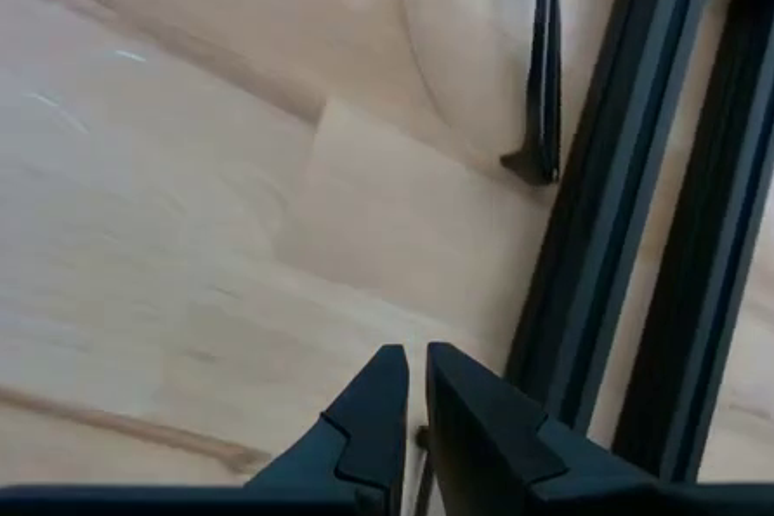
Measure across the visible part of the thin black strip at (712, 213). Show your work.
Actual size: about 3.0 cm
Edge pixels: (676, 204), (757, 226)
Apparent size = sqrt((757 - 676)^2 + (226 - 204)^2) = 84 px
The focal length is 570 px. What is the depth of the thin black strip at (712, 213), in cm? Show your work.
Depth = focal length * actual size / apparent size = 570 * 3.0 / 84 = 20.4 cm
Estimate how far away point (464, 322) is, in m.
0.174
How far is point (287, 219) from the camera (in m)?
0.149
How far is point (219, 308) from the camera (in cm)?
14.2
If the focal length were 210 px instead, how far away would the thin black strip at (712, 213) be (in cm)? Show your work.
Depth = focal length * actual size / apparent size = 210 * 3.0 / 84 = 7.5 cm
